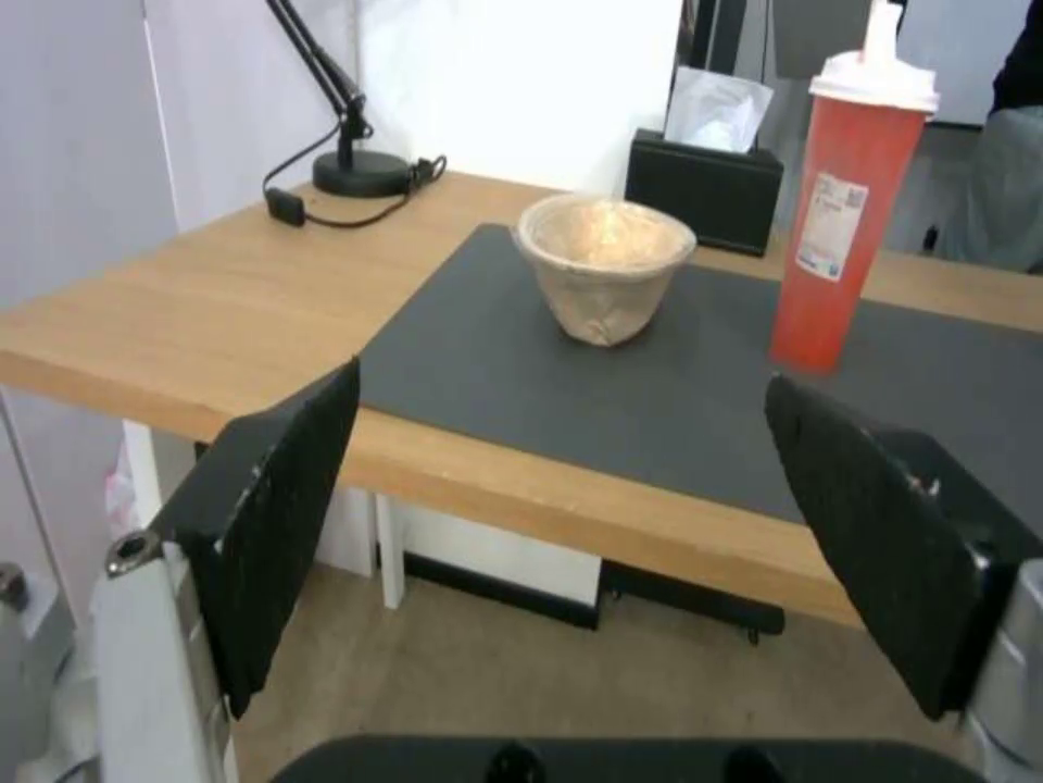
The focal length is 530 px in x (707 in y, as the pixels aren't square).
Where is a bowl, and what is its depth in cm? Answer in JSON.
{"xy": [610, 302], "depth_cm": 41.8}
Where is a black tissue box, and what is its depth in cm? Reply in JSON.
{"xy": [723, 194], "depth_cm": 70.7}
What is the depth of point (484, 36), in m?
0.86
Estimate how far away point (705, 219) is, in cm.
72.2
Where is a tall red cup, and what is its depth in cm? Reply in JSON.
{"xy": [870, 110], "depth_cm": 37.6}
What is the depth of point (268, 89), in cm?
93.3
